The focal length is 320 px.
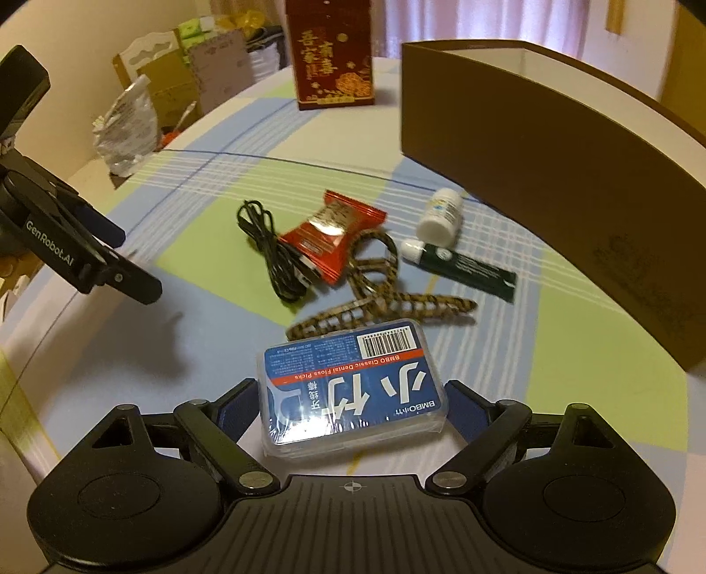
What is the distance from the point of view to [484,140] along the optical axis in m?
0.222

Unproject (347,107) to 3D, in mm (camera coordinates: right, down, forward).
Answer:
(-6, -274, 397)

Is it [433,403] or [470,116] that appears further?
[470,116]

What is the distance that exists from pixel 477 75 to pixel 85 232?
0.271 metres

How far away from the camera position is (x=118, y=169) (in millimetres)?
826

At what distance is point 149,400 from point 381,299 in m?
0.157

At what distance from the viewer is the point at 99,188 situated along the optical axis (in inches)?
35.07

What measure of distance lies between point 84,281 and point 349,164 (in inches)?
10.26

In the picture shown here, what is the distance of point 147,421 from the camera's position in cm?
7.8

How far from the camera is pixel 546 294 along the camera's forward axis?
20.3cm

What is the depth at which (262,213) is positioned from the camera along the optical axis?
0.232 m

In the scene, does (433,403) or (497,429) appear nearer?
(497,429)

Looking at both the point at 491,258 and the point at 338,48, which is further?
the point at 338,48

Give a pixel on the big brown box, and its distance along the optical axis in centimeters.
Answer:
(551,176), 19.0 centimeters

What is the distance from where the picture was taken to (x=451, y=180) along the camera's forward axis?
11.08 inches

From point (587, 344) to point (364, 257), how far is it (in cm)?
16.9

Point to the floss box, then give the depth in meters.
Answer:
(348, 384), 0.129 meters

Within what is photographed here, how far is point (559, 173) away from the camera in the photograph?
184 millimetres

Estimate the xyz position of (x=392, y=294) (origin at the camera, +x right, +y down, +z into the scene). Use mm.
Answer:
(22, -6, 182)
